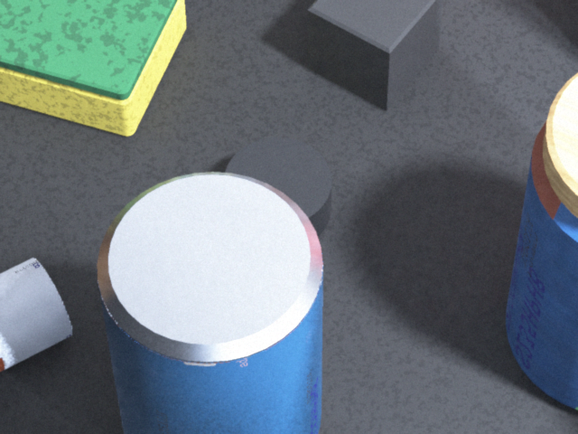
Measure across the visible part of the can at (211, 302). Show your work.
Real span ≈ 7.2 cm
Edges: (101, 302), (321, 302)
Span in the image = 321 − 101 = 220 px
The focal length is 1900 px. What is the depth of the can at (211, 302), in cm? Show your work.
Distance from the camera = focal length × real span ÷ span in the image = 1900 × 7.2 ÷ 220 = 62.2 cm
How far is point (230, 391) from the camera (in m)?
0.617
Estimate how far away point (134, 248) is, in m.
0.620
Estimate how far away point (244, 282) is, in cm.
61.2
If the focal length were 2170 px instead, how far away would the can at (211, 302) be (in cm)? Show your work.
Distance from the camera = focal length × real span ÷ span in the image = 2170 × 7.2 ÷ 220 = 71.0 cm
